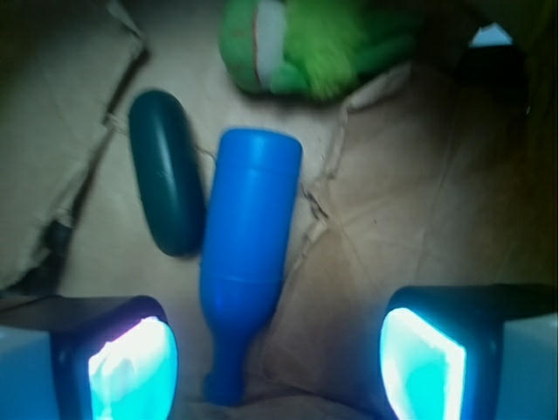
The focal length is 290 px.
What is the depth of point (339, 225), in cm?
13.2
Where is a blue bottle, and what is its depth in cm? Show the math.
Position in the image: (258, 161)
Edges: (202, 261), (282, 273)
Size in the image = √((282 − 202)² + (273 − 261)²) = 81 px
Real size ≈ 3.2 cm
Depth = focal length × real size / size in the image = 290 × 3.2 / 81 = 11.5 cm
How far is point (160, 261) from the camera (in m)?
0.13
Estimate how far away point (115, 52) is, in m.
0.13
